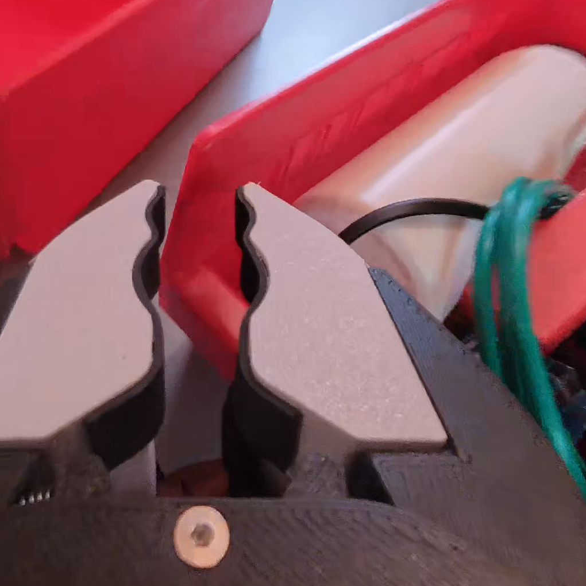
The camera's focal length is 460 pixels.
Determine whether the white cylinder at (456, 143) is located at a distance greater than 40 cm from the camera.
no
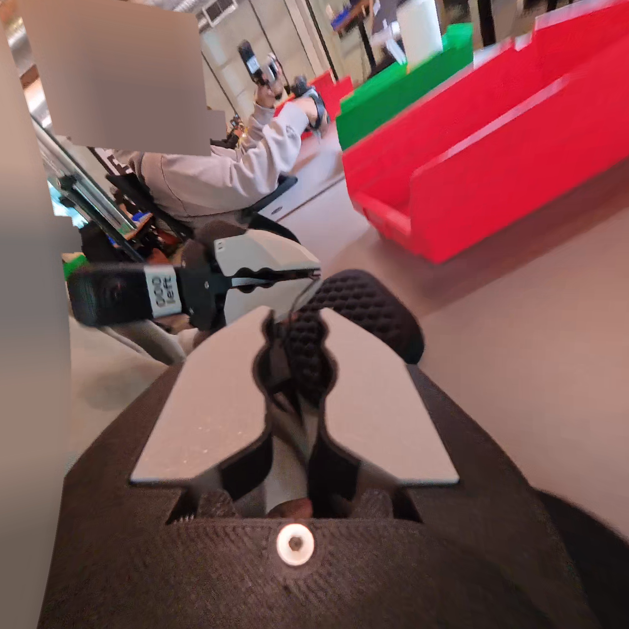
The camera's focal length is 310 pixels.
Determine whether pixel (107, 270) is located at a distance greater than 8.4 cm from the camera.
yes
